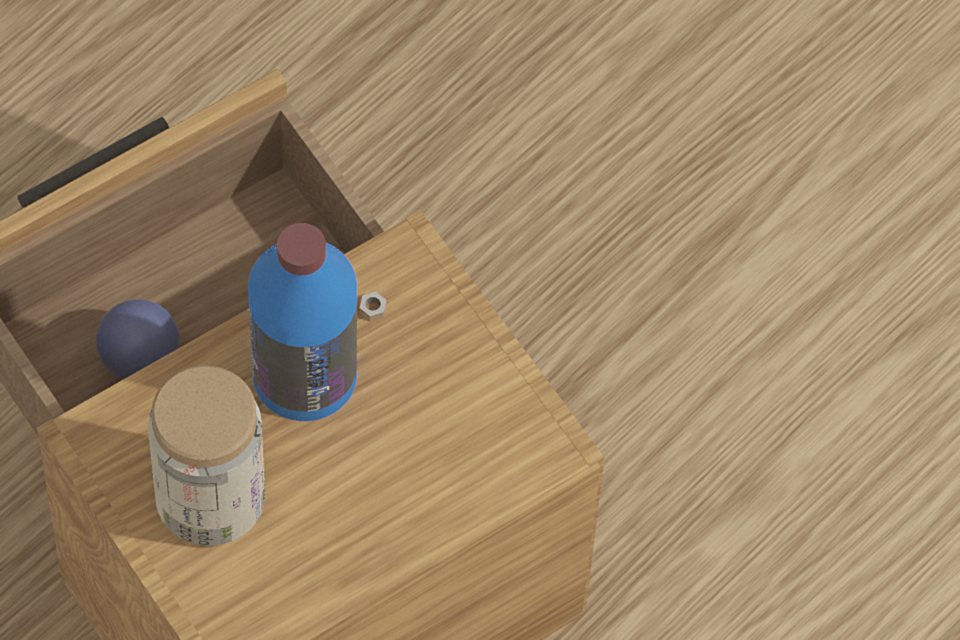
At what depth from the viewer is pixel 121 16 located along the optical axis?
3.092 meters

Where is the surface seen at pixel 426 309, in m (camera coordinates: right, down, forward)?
(-0.035, -0.007, 2.708)

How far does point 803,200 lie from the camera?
3034 mm

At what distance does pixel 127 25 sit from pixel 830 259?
558 mm

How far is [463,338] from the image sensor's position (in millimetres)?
2699

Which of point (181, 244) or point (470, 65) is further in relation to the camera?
point (470, 65)

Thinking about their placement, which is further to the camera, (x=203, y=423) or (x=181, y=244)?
(x=181, y=244)

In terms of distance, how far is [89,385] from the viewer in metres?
2.803

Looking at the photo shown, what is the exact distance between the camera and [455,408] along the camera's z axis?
105.31 inches

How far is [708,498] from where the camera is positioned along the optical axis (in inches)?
114.99

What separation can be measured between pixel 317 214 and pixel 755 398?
351 millimetres

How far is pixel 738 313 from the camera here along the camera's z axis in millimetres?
2990

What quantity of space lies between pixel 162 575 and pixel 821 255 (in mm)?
639

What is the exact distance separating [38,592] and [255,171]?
332mm

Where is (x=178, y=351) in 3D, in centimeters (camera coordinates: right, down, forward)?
(-19.8, 2.1, 268.9)

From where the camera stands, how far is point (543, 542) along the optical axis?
271.0 centimetres

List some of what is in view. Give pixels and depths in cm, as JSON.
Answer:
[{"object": "jar", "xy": [207, 455], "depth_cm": 251.1}, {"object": "ball", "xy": [135, 336], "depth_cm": 275.9}]

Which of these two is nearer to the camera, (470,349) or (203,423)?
(203,423)
